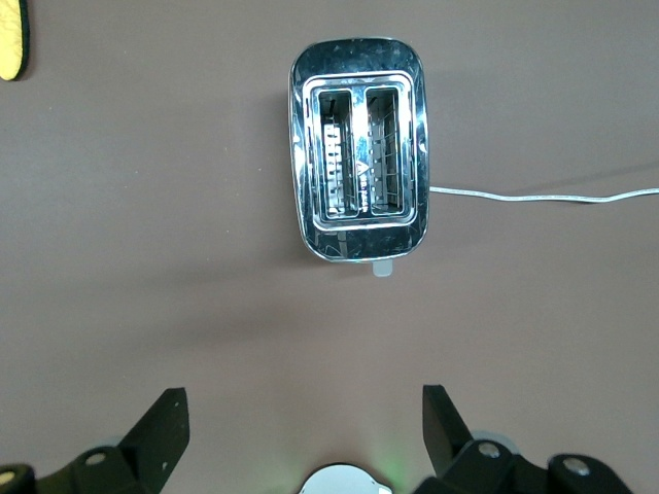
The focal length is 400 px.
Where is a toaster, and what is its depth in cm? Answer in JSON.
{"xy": [359, 149], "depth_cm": 44.5}
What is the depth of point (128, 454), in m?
0.11
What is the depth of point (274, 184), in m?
0.62
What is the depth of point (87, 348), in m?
0.66
